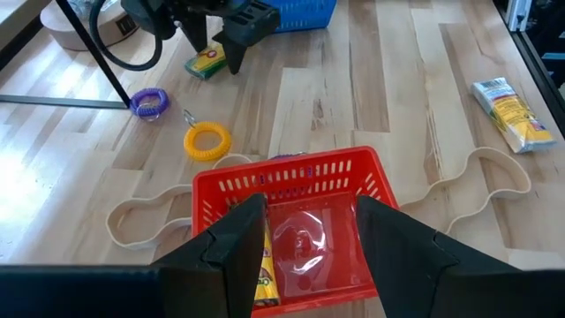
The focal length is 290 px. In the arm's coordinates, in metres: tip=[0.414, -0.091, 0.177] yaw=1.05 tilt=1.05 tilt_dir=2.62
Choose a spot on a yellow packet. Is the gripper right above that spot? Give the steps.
Yellow packet: pixel (267, 299)
Spot straight below the gripper: (296, 306)
Offset right in the picture ≈ -0.020 m
Offset up in the picture ≈ -0.003 m
Picture right, in the arm's axes = (cos(yaw), sin(yaw)) = (cos(1.05), sin(1.05)) = (0.498, 0.867)
Picture up, in the arm's axes = (-sin(yaw), cos(yaw)) = (-0.867, 0.498)
Move = offset right × picture right + offset up × picture up = -0.020 × (0.498, 0.867) + (-0.003) × (-0.867, 0.498) = (-0.007, -0.019) m
New position = tip + move = (0.414, -0.091) + (-0.007, -0.019) = (0.407, -0.110) m
Distance to move = √((-0.007)² + (-0.019)²) = 0.02025 m
Lined up (within 0.02 m)? 0.02025 ≥ 0.02, so no
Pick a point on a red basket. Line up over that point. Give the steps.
Red basket: pixel (311, 185)
Spot straight below the gripper: (296, 306)
Offset right in the picture ≈ 0.014 m
Offset up in the picture ≈ 0.098 m
Picture right, in the arm's axes = (cos(yaw), sin(yaw)) = (cos(1.05), sin(1.05)) = (0.498, 0.867)
Picture up, in the arm's axes = (-sin(yaw), cos(yaw)) = (-0.867, 0.498)
Move = offset right × picture right + offset up × picture up = 0.014 × (0.498, 0.867) + 0.098 × (-0.867, 0.498) = (-0.078, 0.061) m
New position = tip + move = (0.414, -0.091) + (-0.078, 0.061) = (0.336, -0.030) m
Distance to move = √((-0.078)² + 0.061²) = 0.099 m
Lined up already (within 0.02 m)? 0.099 ≥ 0.02, so no
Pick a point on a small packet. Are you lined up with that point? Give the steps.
Small packet: pixel (528, 137)
Spot straight below the gripper: (296, 306)
Offset right in the picture ≈ 0.234 m
Offset up in the picture ≈ 0.146 m
Picture right, in the arm's axes = (cos(yaw), sin(yaw)) = (cos(1.05), sin(1.05)) = (0.498, 0.867)
Picture up, in the arm's axes = (-sin(yaw), cos(yaw)) = (-0.867, 0.498)
Move = offset right × picture right + offset up × picture up = 0.234 × (0.498, 0.867) + 0.146 × (-0.867, 0.498) = (-0.010, 0.276) m
New position = tip + move = (0.414, -0.091) + (-0.010, 0.276) = (0.404, 0.185) m
Distance to move = √((-0.010)² + 0.276²) = 0.276 m
Lined up (within 0.02 m)? 0.276 ≥ 0.02, so no
